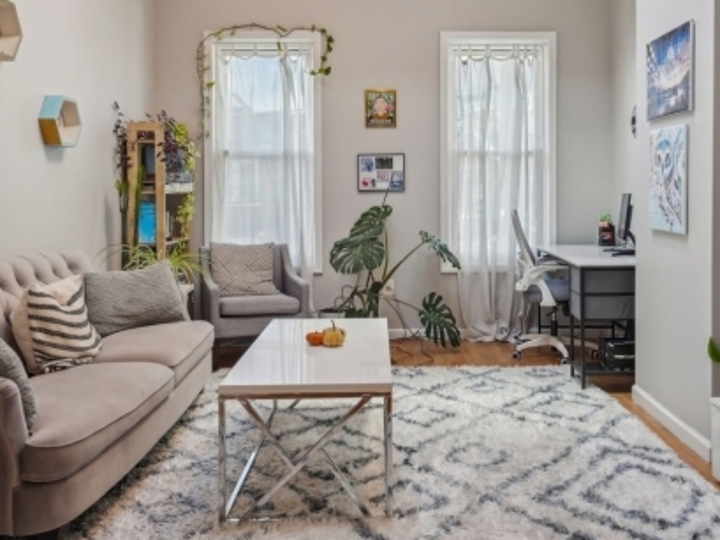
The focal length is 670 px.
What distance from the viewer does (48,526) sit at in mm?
2210

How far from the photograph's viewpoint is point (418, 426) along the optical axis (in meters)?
3.37

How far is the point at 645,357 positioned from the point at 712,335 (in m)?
0.83

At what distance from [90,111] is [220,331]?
1.59m

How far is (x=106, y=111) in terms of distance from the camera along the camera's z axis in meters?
4.24

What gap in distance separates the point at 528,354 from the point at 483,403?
1199 mm

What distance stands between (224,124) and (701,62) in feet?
11.4

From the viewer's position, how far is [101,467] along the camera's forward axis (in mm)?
2421

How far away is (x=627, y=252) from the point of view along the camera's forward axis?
4.20 metres

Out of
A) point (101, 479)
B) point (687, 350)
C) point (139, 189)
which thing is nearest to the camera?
point (101, 479)

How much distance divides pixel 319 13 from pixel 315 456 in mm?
3412

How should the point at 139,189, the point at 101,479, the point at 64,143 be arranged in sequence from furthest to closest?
1. the point at 139,189
2. the point at 64,143
3. the point at 101,479

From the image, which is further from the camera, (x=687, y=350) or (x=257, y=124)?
(x=257, y=124)

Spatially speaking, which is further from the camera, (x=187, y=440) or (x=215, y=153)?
(x=215, y=153)

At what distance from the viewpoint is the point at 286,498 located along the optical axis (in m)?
2.67

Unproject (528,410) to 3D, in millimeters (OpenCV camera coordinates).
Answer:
(901, 731, 3579)

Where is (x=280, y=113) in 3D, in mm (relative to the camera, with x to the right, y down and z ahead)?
(-603, -1217, 5062)

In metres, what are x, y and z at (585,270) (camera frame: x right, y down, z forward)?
(1.31, -0.01, 3.81)

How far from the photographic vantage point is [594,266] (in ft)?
12.3

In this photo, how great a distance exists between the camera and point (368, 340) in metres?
3.11

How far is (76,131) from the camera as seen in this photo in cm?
369

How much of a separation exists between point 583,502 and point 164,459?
1756 millimetres

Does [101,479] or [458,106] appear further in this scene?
[458,106]
